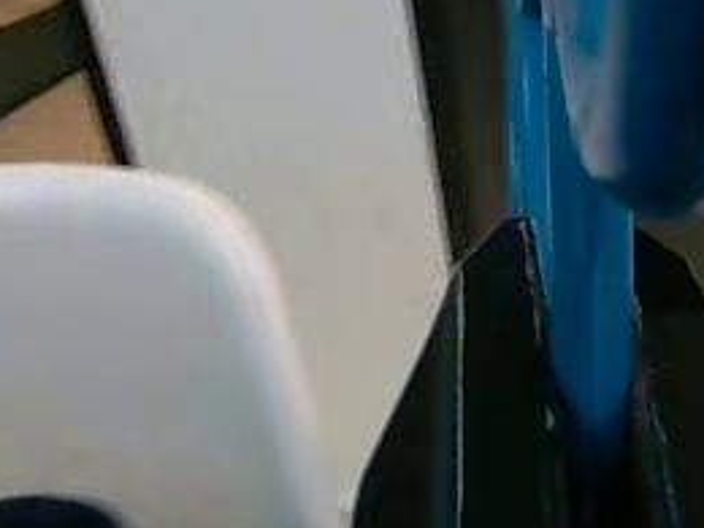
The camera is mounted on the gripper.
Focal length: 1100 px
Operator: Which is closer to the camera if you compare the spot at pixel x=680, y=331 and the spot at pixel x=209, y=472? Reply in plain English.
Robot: The spot at pixel x=680, y=331 sits closer.
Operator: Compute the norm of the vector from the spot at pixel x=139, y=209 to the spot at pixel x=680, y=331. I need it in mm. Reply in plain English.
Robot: That's roughly 414 mm.
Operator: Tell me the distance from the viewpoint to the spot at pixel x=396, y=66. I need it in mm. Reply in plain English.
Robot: The spot at pixel x=396, y=66 sits about 852 mm away.
